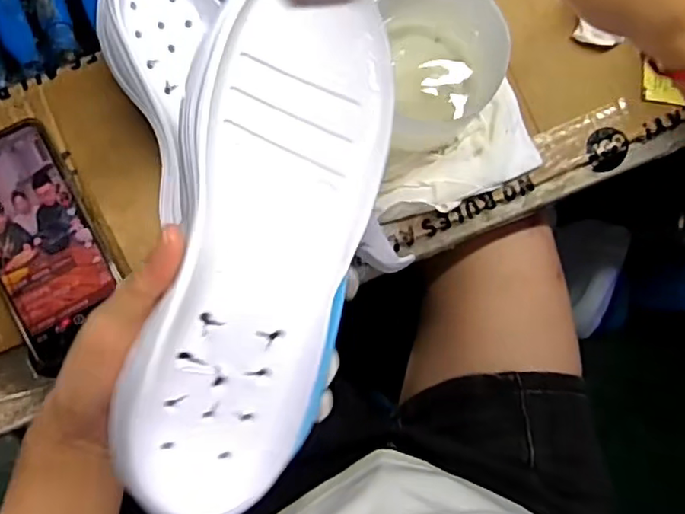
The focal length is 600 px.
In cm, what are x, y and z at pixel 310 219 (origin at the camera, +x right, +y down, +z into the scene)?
(-1.5, -1.8, 28.0)

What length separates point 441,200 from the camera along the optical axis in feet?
1.436

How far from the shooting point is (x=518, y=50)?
462 mm

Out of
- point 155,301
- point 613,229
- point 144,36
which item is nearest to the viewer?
point 155,301

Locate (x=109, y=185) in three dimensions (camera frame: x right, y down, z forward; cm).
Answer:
(-17.3, -5.3, 44.8)

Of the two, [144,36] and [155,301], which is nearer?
[155,301]

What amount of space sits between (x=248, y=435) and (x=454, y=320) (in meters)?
0.291

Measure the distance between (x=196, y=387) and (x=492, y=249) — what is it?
1.037ft

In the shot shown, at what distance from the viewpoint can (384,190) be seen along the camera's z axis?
0.437m

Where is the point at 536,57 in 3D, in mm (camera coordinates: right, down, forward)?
(150, -154, 458)

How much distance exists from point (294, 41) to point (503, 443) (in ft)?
1.206

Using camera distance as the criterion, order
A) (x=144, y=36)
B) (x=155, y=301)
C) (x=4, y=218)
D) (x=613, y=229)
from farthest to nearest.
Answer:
(x=613, y=229), (x=4, y=218), (x=144, y=36), (x=155, y=301)

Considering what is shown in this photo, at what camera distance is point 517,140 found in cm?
45.0

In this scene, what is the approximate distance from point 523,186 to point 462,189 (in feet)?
0.172

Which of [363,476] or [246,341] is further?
[363,476]

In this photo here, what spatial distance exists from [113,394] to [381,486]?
9.26 inches

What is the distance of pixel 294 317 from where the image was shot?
0.276 meters

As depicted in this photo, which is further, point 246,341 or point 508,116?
point 508,116

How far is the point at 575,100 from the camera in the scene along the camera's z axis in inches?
17.83

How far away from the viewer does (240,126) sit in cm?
26.5

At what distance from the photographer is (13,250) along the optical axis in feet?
1.390

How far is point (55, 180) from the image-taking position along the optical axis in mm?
429

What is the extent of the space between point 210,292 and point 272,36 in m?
0.117
